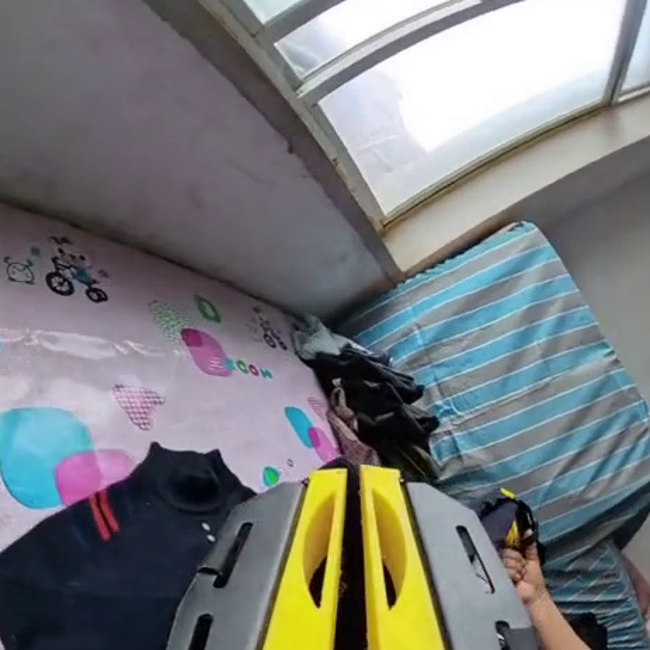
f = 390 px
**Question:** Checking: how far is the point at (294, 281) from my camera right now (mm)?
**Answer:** Depth: 1737 millimeters.

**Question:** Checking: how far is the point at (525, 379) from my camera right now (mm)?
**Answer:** Depth: 1686 millimeters.

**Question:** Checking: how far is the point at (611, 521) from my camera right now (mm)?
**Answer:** Depth: 1418 millimeters.

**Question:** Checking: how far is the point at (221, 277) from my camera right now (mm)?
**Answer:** Depth: 1472 millimeters.

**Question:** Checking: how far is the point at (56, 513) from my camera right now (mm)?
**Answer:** Depth: 414 millimeters.

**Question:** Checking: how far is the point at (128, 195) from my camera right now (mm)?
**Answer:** Depth: 983 millimeters.

